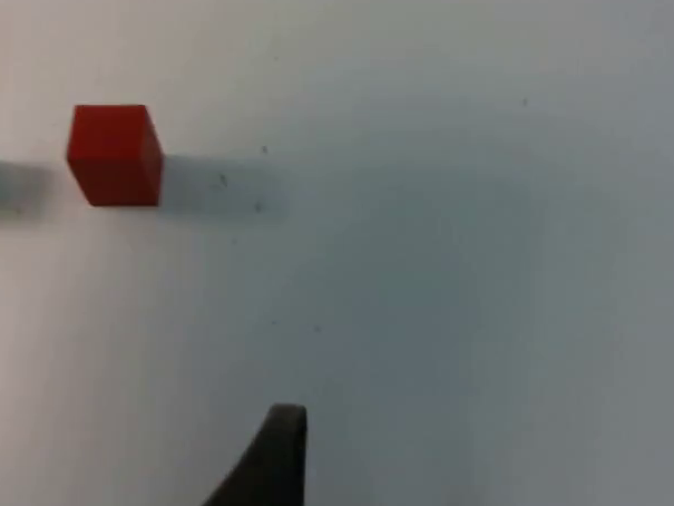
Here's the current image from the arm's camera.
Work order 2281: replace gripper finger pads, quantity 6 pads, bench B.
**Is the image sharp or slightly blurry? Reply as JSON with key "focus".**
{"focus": "slightly blurry"}

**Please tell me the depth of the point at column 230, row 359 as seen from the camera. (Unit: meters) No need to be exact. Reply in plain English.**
The camera is separated from the point at column 230, row 359 by 0.43 m.

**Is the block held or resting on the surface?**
Resting on the surface

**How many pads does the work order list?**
6 pads

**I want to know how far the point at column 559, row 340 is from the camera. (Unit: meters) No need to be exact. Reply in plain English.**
In this image, the depth of the point at column 559, row 340 is roughly 0.44 m.

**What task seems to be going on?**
The gripper seems to be approaching a block to pick it up.

